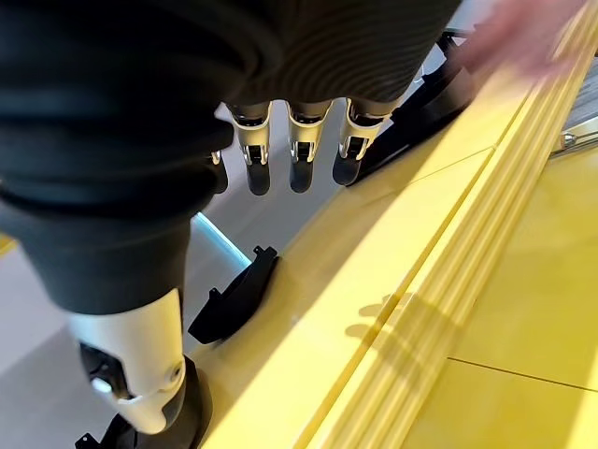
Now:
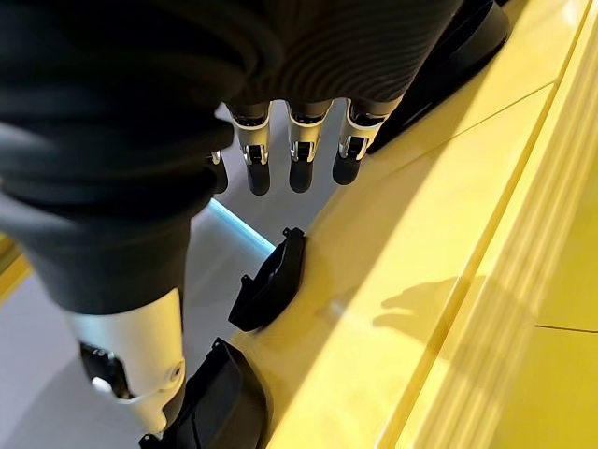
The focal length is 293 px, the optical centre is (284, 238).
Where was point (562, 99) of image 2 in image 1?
[494, 163]
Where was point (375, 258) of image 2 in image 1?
[328, 283]
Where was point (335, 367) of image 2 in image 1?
[273, 380]
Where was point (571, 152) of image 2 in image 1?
[494, 209]
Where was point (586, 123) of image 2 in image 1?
[513, 186]
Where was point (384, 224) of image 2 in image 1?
[342, 253]
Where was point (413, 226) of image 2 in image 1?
[363, 257]
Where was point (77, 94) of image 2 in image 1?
on the gripper
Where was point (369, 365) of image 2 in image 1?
[300, 379]
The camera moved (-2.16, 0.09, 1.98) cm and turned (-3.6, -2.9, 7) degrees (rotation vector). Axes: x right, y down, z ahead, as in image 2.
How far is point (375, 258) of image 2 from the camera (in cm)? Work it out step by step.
In image 1: (328, 283)
Lens distortion: small
Corrected for the turn = (328, 283) rotated by (3.6, 2.9, -7) degrees = (347, 258)
Shift in x = 347 - 375 = -28 px
Pixels from centre = 347 - 284 = 63 px
Depth = (focal length * move right - pixels from centre * move ahead) / shift = (293 * (-2.16) - 63 * 1.98) / (-28) = (-632.88 - 124.74) / (-28) = -757.62 / (-28) = 27.1 cm
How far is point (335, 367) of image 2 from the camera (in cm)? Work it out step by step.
In image 1: (273, 380)
Lens distortion: small
Corrected for the turn = (273, 380) rotated by (3.6, 2.9, -7) degrees = (304, 357)
Shift in x = 304 - 335 = -31 px
Pixels from centre = 304 - 284 = 20 px
Depth = (focal length * move right - pixels from centre * move ahead) / shift = (293 * (-2.16) - 20 * 1.98) / (-31) = (-632.88 - 39.6) / (-31) = -672.48 / (-31) = 21.7 cm
